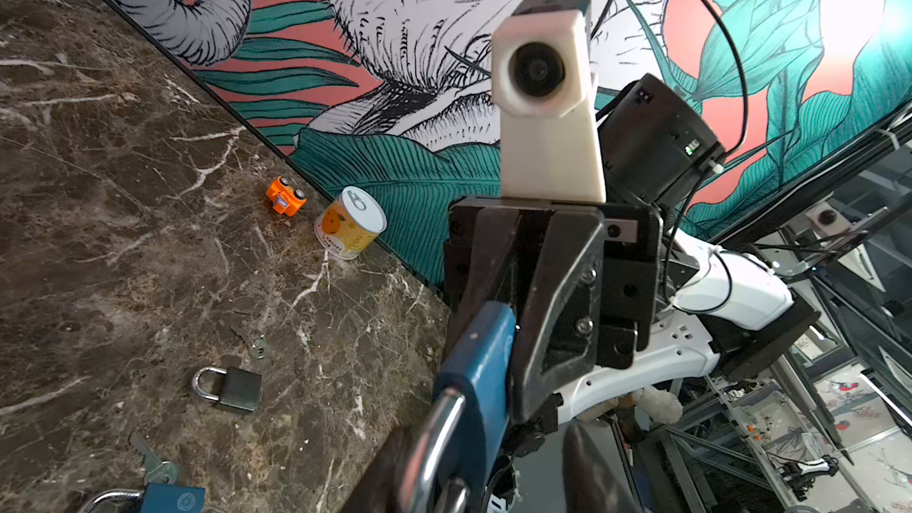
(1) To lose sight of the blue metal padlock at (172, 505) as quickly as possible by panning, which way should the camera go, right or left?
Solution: right
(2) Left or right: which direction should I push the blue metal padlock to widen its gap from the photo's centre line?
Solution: left
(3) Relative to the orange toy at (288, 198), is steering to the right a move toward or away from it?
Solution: away from
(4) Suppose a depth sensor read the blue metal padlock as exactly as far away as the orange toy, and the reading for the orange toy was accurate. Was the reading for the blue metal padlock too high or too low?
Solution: too high
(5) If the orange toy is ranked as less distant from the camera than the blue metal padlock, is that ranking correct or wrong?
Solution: wrong
